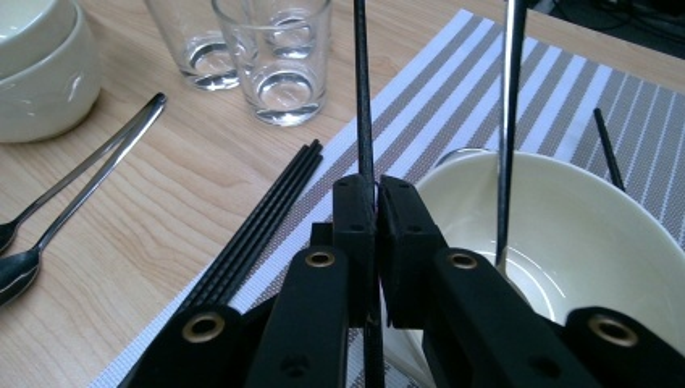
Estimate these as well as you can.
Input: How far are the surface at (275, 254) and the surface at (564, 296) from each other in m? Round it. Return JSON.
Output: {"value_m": 0.16}
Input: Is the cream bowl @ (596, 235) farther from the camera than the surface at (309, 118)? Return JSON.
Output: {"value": false}
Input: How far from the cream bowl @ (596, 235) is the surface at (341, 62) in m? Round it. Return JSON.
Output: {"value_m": 0.23}
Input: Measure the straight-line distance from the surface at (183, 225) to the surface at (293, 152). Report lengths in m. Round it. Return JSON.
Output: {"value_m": 0.09}
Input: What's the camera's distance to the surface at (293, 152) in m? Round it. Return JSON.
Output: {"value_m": 0.25}
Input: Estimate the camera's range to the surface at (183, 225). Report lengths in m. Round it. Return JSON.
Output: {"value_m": 0.22}
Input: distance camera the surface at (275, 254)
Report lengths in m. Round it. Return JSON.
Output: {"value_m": 0.21}
